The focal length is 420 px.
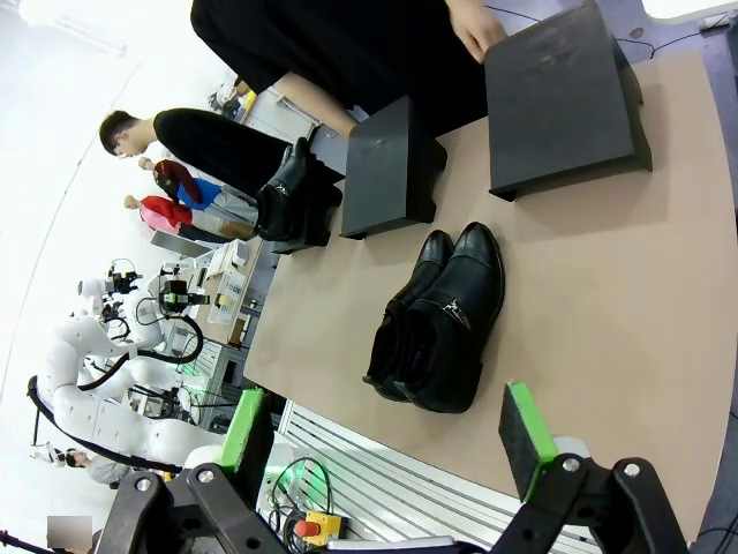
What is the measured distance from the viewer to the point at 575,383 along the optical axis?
0.409m

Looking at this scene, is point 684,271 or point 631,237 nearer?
point 684,271

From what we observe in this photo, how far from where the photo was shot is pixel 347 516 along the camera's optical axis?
81.1 cm

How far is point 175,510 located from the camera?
9.2 centimetres

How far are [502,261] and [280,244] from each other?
2.421 feet

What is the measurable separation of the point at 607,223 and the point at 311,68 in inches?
25.82

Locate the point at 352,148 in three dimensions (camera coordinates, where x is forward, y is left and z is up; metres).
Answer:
(0.868, 0.038, 0.295)

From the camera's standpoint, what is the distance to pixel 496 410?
48.2 centimetres

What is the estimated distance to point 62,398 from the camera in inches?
29.58

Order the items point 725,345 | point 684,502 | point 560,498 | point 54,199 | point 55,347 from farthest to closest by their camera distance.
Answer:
point 54,199, point 55,347, point 725,345, point 684,502, point 560,498

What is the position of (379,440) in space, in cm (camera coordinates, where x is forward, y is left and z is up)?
(62.7, -1.6, -24.3)

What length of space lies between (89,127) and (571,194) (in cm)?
522.5

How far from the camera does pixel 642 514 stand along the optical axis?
0.077 meters

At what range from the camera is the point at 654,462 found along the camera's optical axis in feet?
0.993

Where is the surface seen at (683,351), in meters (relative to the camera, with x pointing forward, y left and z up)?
(0.320, -0.302, -0.064)

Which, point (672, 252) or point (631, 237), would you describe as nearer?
point (672, 252)

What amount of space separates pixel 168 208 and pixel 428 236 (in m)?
4.585

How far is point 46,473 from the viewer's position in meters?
2.881

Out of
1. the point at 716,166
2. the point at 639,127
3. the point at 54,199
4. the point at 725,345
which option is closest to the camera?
the point at 725,345

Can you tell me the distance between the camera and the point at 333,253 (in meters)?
1.003

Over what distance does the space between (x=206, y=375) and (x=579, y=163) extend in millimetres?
2073

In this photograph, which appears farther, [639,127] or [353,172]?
[353,172]

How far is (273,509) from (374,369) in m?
0.675
